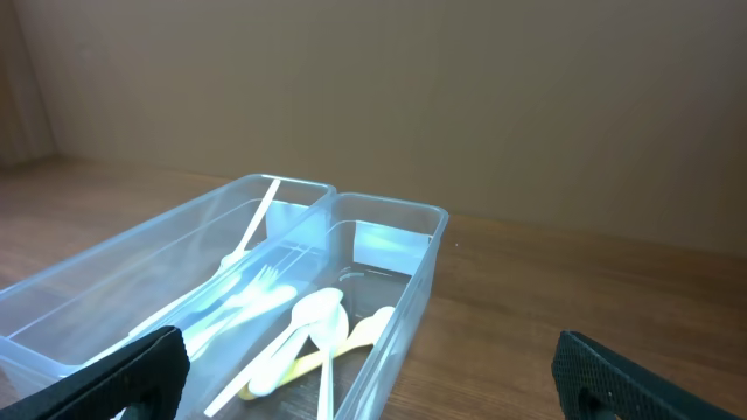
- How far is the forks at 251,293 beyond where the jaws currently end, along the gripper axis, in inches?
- That'd be 10.3 in.
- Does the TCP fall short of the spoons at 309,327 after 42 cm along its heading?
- Nope.
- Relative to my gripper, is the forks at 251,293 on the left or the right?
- Looks like left.
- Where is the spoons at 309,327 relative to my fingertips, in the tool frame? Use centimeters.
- You'd move 5.7 cm to the left, 17.4 cm down and 20.2 cm forward.
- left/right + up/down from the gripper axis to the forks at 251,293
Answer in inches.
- The alignment correction needed for the forks at 251,293 in the gripper's frame is 5.1 in to the left and 7.2 in down.
